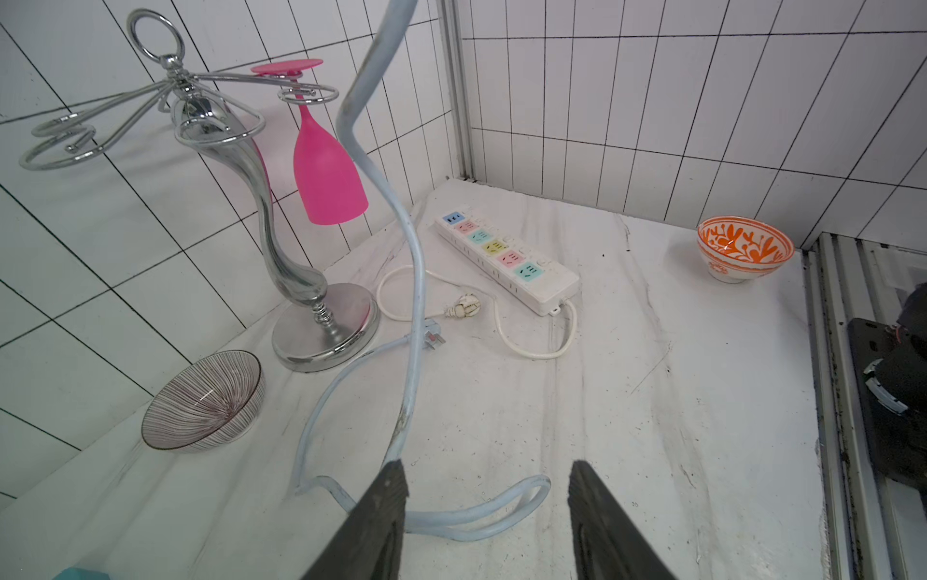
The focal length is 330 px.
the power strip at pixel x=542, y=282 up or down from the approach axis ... Down.
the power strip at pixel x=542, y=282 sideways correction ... 4 in right.
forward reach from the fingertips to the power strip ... 14 in.
